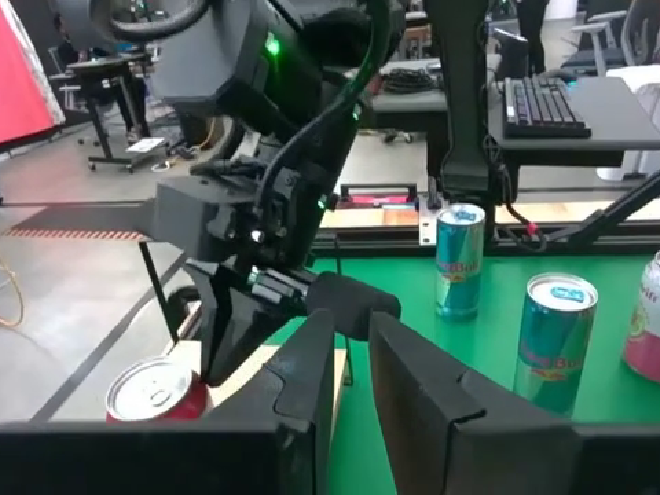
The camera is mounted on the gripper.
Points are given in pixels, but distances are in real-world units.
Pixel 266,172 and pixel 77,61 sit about 15.5 ft from each other.
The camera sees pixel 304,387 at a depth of 0.2 ft.
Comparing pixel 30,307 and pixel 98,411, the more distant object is pixel 30,307.
